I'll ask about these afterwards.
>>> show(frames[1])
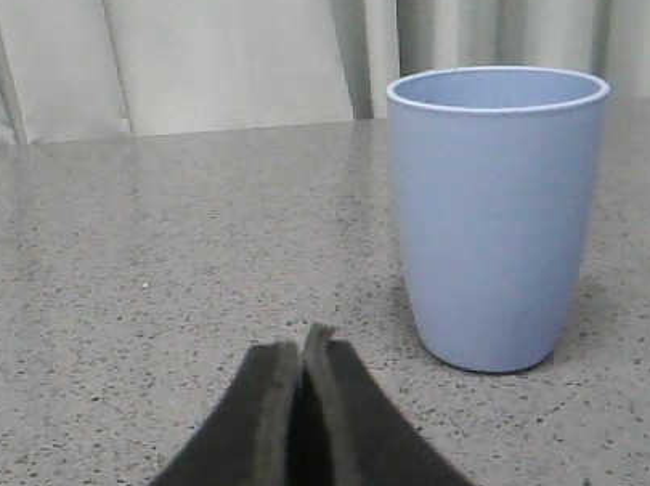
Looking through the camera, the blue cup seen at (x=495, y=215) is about 0.268 m away.
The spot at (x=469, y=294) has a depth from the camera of 0.287 m.
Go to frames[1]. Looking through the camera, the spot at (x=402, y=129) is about 0.277 m away.
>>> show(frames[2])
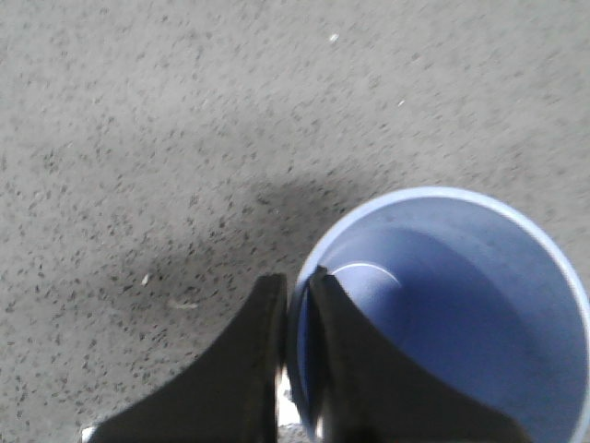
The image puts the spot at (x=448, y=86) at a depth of 0.262 m.
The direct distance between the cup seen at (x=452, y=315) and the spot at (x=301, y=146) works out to 0.115 m.
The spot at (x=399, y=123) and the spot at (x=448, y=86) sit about 0.039 m from each other.
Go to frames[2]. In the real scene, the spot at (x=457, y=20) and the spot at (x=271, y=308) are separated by 0.240 m, point to point.
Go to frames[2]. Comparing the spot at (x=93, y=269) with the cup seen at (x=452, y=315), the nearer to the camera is the cup seen at (x=452, y=315).
